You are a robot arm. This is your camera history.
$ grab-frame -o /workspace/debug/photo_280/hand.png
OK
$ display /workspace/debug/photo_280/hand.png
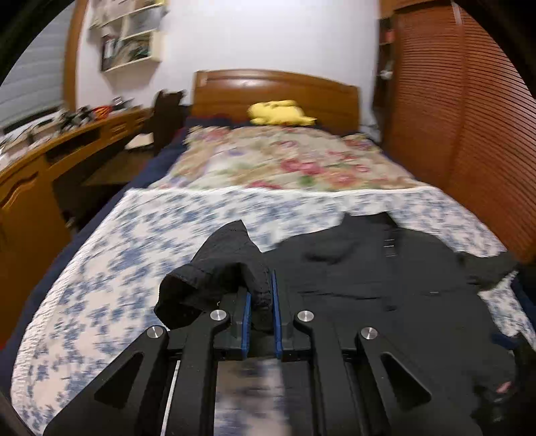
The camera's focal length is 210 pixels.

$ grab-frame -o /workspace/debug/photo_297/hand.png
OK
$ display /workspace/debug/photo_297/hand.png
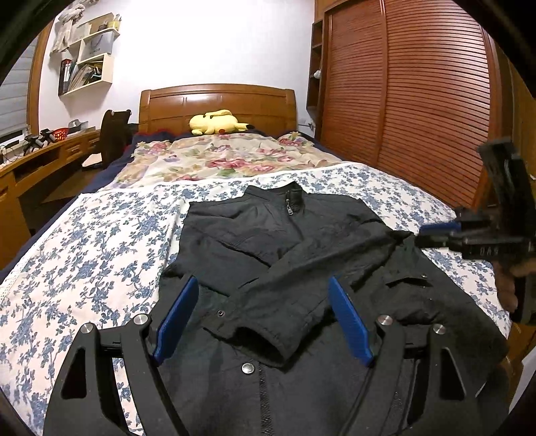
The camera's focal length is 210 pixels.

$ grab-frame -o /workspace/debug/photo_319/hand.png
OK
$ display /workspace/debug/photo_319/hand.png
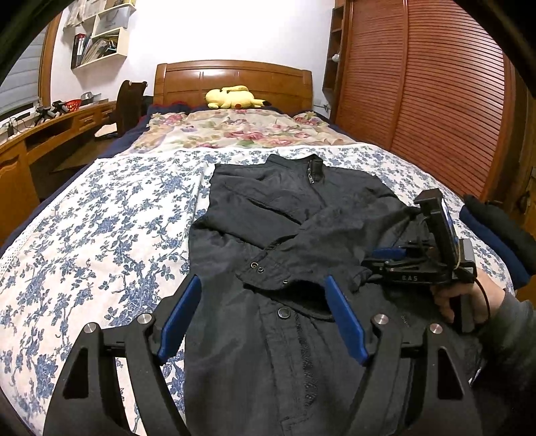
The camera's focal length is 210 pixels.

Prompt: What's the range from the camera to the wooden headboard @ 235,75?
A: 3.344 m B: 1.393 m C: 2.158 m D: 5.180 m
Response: B: 1.393 m

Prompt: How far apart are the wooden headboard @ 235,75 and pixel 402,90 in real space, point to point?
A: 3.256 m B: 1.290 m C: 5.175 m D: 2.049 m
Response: B: 1.290 m

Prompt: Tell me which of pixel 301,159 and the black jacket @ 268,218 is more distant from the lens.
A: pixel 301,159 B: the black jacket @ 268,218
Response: A: pixel 301,159

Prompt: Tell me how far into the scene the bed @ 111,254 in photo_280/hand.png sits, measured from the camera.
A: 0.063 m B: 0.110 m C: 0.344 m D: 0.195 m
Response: C: 0.344 m

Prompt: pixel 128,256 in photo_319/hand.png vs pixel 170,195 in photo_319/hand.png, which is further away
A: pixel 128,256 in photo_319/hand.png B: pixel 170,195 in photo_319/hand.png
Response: B: pixel 170,195 in photo_319/hand.png

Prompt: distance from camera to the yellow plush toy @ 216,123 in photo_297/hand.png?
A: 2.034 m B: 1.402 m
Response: B: 1.402 m

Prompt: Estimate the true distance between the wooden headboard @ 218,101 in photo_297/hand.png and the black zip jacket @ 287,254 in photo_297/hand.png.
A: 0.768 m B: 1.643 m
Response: B: 1.643 m

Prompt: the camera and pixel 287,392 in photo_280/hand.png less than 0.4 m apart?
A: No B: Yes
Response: B: Yes

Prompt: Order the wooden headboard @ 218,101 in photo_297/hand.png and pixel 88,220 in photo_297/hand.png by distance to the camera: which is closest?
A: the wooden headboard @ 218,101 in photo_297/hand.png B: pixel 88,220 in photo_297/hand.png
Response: B: pixel 88,220 in photo_297/hand.png

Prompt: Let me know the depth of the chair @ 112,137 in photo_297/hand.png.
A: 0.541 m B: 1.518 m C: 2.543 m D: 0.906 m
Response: D: 0.906 m

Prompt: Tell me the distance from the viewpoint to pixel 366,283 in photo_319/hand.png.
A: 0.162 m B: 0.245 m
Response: B: 0.245 m

